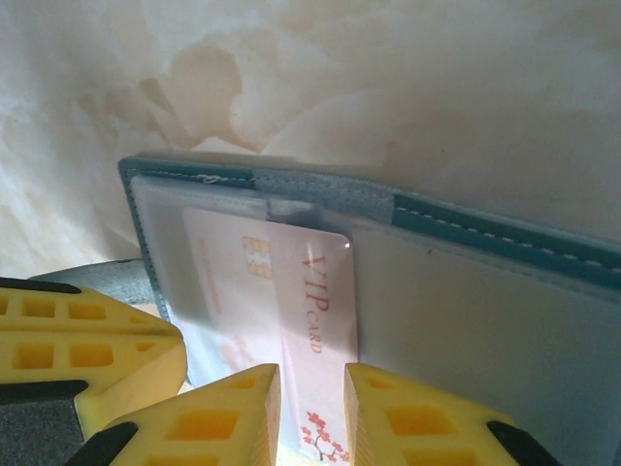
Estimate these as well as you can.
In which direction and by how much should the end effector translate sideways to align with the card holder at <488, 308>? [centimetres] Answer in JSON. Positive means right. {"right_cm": 3.7}
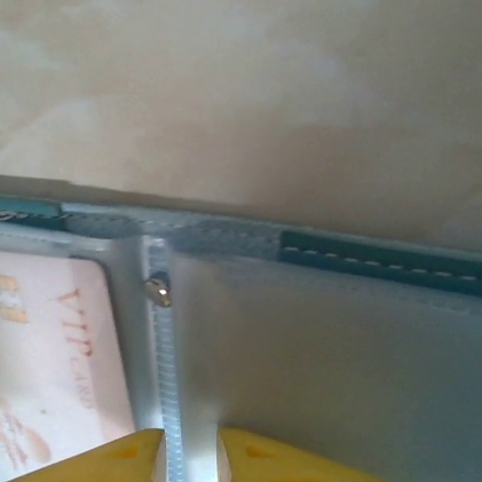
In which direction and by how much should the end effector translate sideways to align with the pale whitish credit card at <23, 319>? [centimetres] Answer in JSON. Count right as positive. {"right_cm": -3.7}
